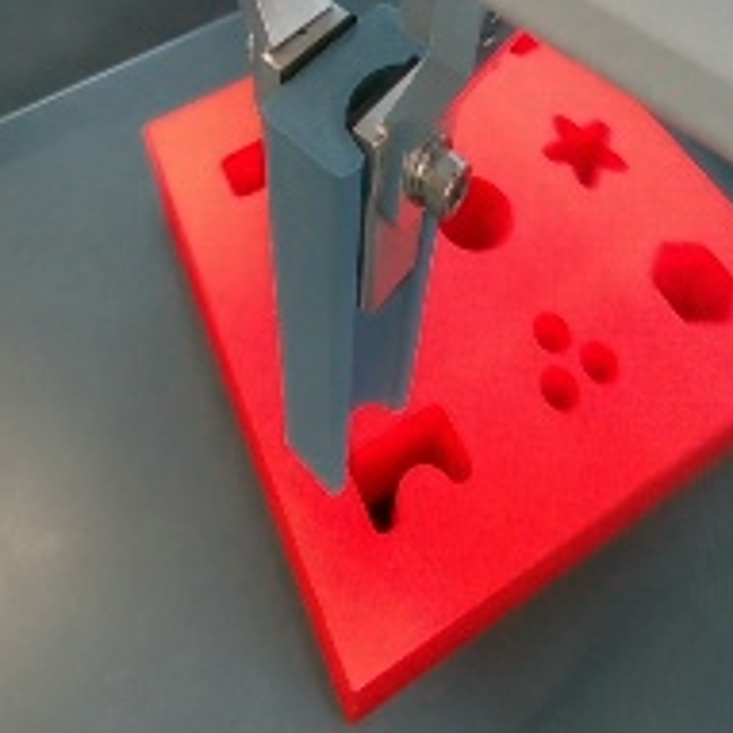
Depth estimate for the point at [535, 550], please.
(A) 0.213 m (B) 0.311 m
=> A
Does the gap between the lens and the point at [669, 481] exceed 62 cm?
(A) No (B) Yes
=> A
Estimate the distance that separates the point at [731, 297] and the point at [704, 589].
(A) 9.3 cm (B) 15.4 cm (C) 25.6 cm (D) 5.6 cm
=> A
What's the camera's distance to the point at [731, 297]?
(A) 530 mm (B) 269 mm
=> B
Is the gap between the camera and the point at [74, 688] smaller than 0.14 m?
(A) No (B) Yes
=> A
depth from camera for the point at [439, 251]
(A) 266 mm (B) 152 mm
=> A
